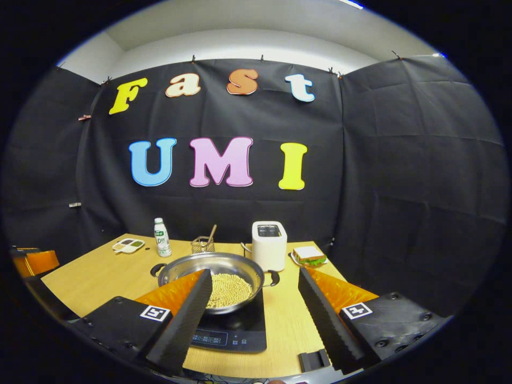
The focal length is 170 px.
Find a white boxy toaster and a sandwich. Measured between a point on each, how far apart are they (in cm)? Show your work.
White boxy toaster: pixel (268, 246), depth: about 57.8 cm
Sandwich: pixel (308, 255), depth: about 62.5 cm
Difference in the image plane: about 18.3 cm
Depth difference = 62.5 - 57.8 = 4.7 cm
Straight-line distance = sqrt(difference in the image plane^2 + depth difference^2) = sqrt(18.3^2 + 4.7^2) = 18.9 cm
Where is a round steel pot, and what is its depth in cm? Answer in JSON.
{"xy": [233, 265], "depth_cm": 50.7}
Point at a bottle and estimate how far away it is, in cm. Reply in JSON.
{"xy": [160, 237], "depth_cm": 67.4}
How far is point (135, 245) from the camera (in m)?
0.718
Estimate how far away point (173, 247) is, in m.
0.802
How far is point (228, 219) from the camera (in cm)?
102.5
